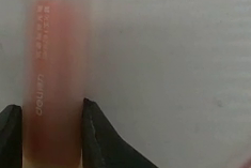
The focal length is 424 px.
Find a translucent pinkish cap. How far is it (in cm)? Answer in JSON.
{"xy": [58, 44], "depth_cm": 14.8}
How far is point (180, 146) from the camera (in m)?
0.149
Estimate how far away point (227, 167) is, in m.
0.145
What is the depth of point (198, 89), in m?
0.144
